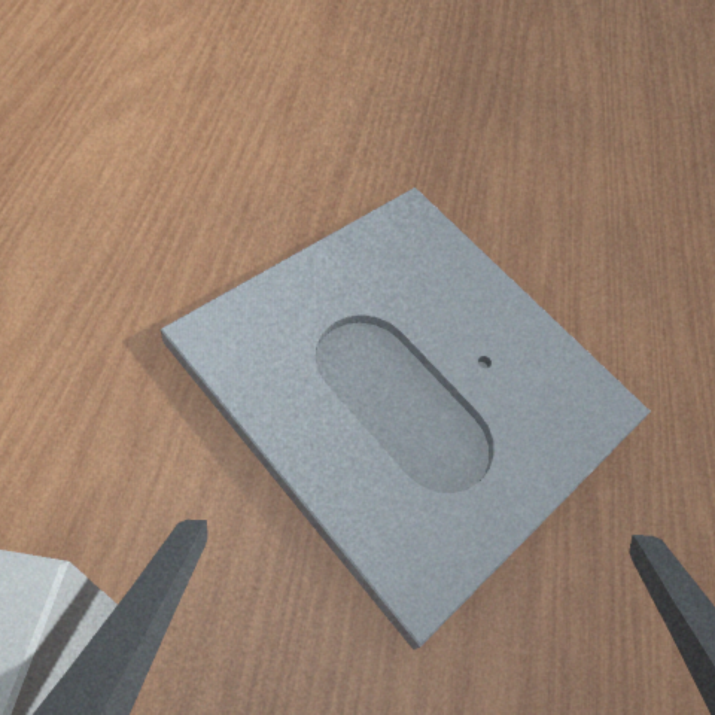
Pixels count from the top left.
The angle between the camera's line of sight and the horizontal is 60 degrees.
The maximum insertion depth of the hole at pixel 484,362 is 4mm.
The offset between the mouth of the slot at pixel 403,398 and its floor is 5mm.
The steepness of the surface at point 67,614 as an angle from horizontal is 90 degrees.
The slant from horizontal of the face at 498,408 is 0 degrees.
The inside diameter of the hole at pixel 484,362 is 5mm.
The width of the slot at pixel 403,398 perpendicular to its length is 30mm.
